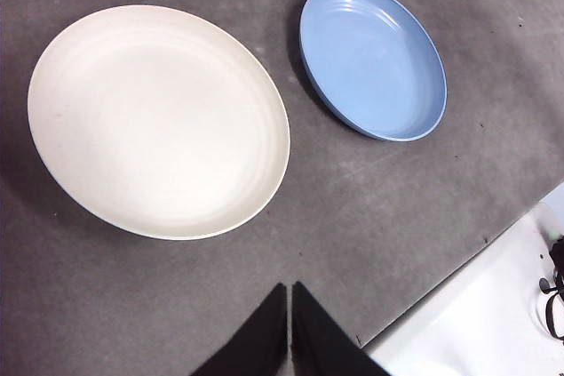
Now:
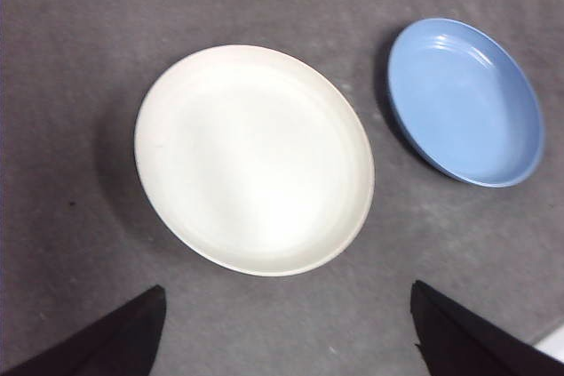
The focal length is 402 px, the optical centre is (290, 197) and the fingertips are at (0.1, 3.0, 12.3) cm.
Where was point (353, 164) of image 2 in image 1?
[270, 127]
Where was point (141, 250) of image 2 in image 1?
[46, 226]
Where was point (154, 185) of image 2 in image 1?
[55, 156]
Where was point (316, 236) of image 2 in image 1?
[236, 198]
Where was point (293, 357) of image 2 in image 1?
[221, 318]
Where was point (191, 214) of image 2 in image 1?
[99, 185]
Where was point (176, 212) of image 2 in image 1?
[82, 183]
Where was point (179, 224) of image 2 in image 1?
[87, 195]
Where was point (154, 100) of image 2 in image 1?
[47, 67]
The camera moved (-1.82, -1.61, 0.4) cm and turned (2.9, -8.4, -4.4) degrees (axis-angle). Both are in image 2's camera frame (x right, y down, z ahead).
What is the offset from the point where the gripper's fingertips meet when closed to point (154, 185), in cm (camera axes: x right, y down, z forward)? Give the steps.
Match in image 1: (55, 156)
Lens distortion: small
With the camera's turn undone = (55, 156) rotated by (-2.9, 8.4, 4.4) degrees = (132, 164)
Disparity in x = 132 - 154 = -22 px
Pixels from centre = 132 - 290 = -158 px
Depth = (focal length · move right - pixels from centre · move ahead) / disparity = (402 · (-1.82) - (-158) · 0.4) / (-22) = (-731.64 - (-63.2)) / (-22) = -668.44 / (-22) = 30.4 cm
Right of the camera = (x - centre x) · depth / focal length = (154 - 290) · 30.4 / 402 = -10.3 cm
Down from the camera = (y - centre y) · depth / focal length = (185 - 197) · 30.4 / 402 = -0.9 cm
From the fingertips = (right, down, depth) - fingertips = (-10.3, -0.9, 30.4) - (0.1, 3.0, 12.3) = (-10.4, -3.9, 18.1) cm
Between the fingers? no
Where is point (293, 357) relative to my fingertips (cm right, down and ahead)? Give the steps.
Match in image 1: (221, 318)
Lens distortion: small
With the camera's turn undone = (221, 318) rotated by (-2.9, 8.4, 4.4) degrees = (270, 335)
Disparity in x = 270 - 293 = -23 px
Pixels from centre = 270 - 290 = -20 px
Depth = (focal length · move right - pixels from centre · move ahead) / disparity = (402 · (-1.82) - (-20) · 0.4) / (-23) = (-731.64 - (-8)) / (-23) = -723.64 / (-23) = 31.5 cm
Right of the camera = (x - centre x) · depth / focal length = (293 - 290) · 31.5 / 402 = 0.2 cm
Down from the camera = (y - centre y) · depth / focal length = (357 - 197) · 31.5 / 402 = 12.5 cm
From the fingertips = (right, down, depth) - fingertips = (0.2, 12.5, 31.5) - (0.1, 3.0, 12.3) = (0.1, 9.5, 19.2) cm
Between the fingers? no
